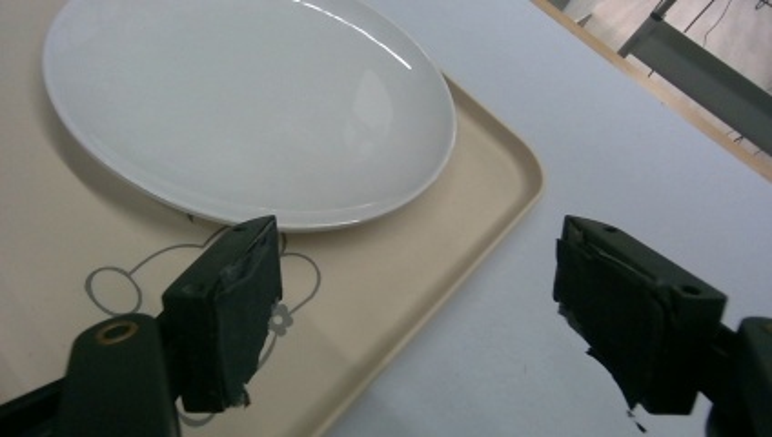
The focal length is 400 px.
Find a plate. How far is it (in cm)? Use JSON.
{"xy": [261, 106], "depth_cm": 21.8}
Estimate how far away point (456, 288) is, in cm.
18.4
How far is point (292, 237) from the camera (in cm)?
17.9
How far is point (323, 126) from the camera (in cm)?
22.4
